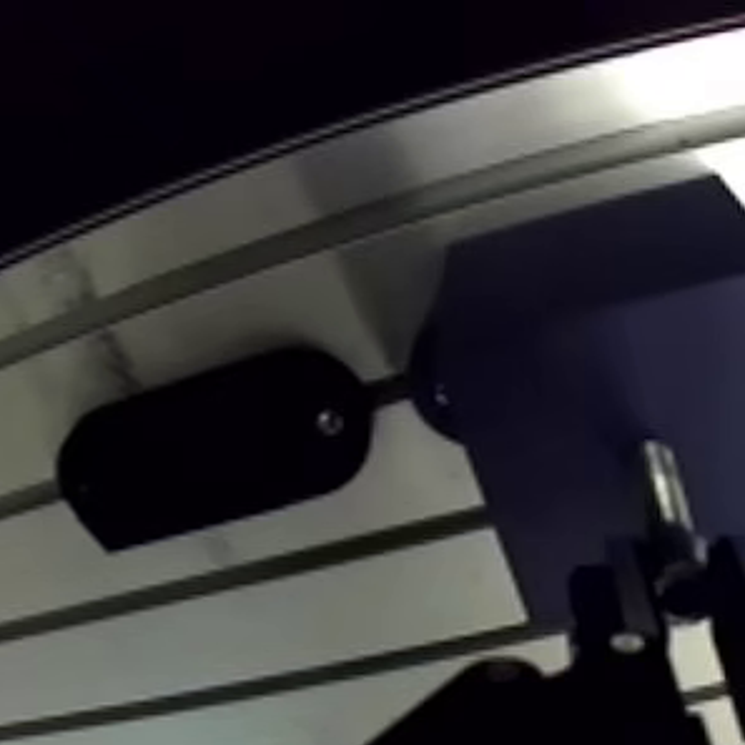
Measured from the camera, the black oval holder is 272 millimetres away.
The estimated width of the black oval holder is 44 millimetres.
Measured in 3D, the distance from the dark blue block at pixel x=580, y=327 to the black oval holder at pixel x=204, y=447 is 133 millimetres.
